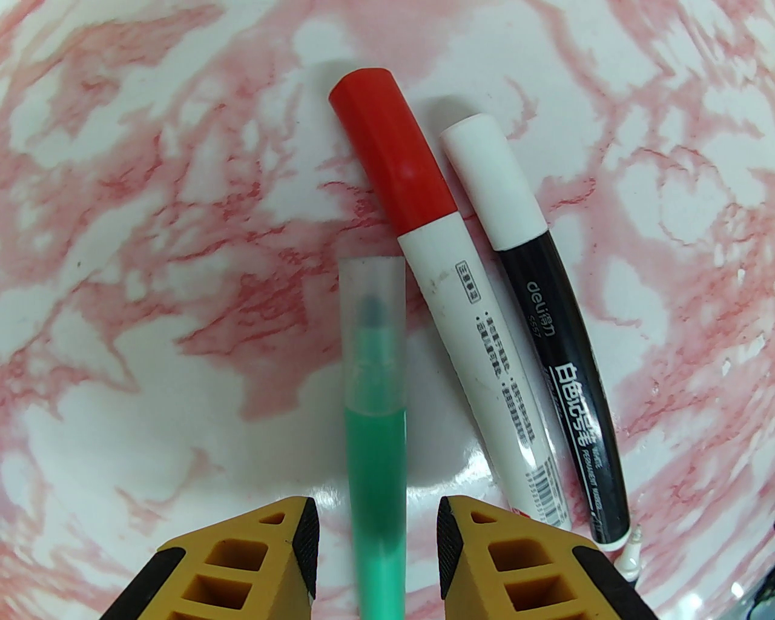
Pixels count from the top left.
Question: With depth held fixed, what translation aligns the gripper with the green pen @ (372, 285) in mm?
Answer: right: 5mm, up: 46mm

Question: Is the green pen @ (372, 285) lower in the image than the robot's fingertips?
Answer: no

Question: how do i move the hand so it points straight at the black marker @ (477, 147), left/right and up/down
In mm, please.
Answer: right: 30mm, up: 77mm

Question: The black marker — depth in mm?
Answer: 86mm

